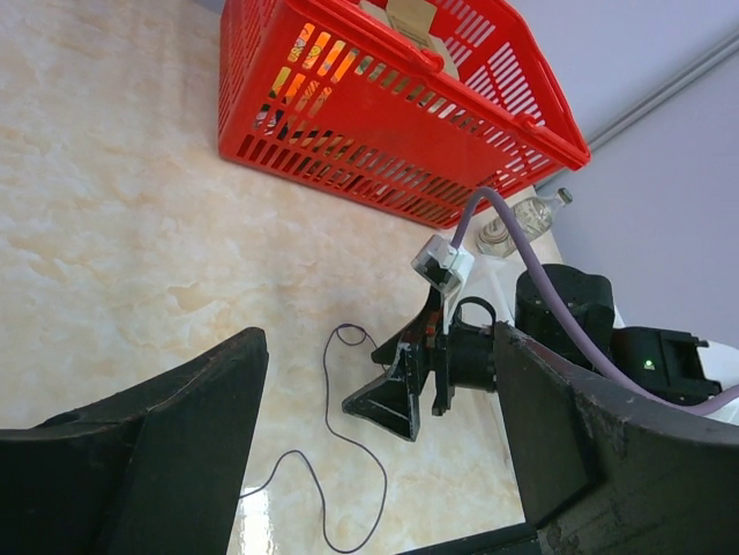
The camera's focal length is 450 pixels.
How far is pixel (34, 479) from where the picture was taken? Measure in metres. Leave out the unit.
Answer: 0.05
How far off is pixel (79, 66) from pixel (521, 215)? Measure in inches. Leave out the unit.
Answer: 24
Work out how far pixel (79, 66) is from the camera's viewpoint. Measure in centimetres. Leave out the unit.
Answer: 46
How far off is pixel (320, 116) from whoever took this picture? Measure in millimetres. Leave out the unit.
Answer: 469
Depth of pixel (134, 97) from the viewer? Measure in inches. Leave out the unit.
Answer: 19
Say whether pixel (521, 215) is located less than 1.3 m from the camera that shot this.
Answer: yes
